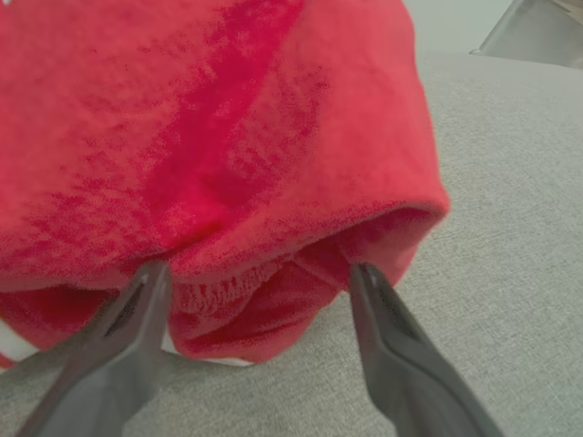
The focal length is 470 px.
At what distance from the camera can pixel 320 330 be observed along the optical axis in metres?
0.194

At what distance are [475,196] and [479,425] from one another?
0.272 m

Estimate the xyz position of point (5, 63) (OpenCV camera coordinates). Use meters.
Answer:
(-0.061, -0.033, 0.094)

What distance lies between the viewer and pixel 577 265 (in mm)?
314

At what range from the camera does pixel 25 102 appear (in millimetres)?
93

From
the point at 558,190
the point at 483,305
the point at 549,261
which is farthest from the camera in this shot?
the point at 558,190

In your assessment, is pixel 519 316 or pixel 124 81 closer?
pixel 124 81

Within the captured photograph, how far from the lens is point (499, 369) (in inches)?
8.73

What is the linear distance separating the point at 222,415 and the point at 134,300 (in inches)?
3.20

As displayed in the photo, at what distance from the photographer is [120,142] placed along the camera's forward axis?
0.320 ft

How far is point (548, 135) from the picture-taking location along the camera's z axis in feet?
1.512

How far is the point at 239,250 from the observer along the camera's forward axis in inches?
4.07

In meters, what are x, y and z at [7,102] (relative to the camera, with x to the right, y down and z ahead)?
(-0.060, -0.024, 0.093)

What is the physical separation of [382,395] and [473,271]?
0.641 ft

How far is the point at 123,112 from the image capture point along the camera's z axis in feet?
0.319

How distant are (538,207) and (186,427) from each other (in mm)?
299

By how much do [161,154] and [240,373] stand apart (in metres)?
0.097

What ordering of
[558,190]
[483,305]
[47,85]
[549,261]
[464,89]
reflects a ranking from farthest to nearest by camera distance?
[464,89], [558,190], [549,261], [483,305], [47,85]

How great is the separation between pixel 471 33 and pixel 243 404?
1097mm

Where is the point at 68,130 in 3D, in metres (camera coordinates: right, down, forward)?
(-0.046, -0.018, 0.094)

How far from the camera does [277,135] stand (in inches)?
4.12

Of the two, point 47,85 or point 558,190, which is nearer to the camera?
point 47,85

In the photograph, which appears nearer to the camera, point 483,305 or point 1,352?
point 1,352
